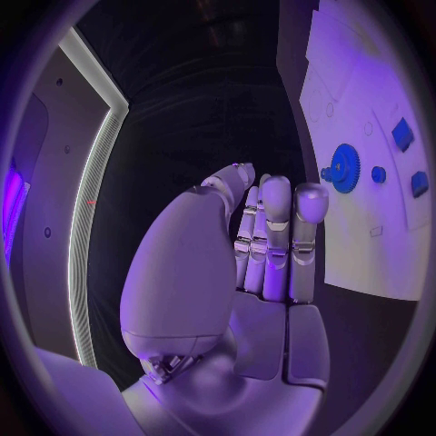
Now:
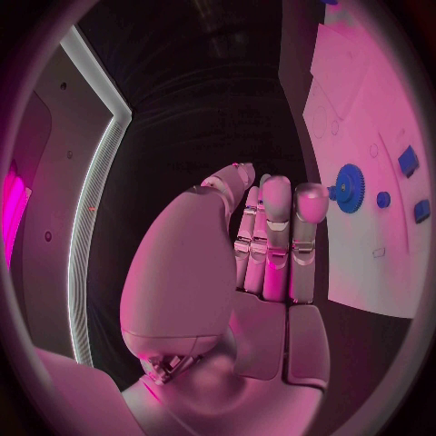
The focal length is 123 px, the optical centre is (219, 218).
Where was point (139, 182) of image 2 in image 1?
[137, 172]
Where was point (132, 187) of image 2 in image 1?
[130, 178]
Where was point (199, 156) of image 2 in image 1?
[197, 144]
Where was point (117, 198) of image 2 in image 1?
[115, 190]
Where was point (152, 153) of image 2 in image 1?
[149, 144]
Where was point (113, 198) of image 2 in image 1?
[112, 190]
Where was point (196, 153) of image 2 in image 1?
[194, 142]
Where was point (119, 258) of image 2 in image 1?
[118, 249]
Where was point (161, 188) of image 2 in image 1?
[159, 177]
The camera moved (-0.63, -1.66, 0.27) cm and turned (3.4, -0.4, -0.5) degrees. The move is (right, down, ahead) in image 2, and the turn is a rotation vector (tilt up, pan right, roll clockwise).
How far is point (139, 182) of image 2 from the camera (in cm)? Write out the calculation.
Match in image 1: (137, 172)
Lens distortion: too large to triangulate
Depth by eye ≈ 89.9 cm
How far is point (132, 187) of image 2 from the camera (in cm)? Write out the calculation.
Match in image 1: (130, 178)
Lens distortion: too large to triangulate
Depth by eye ≈ 91.2 cm
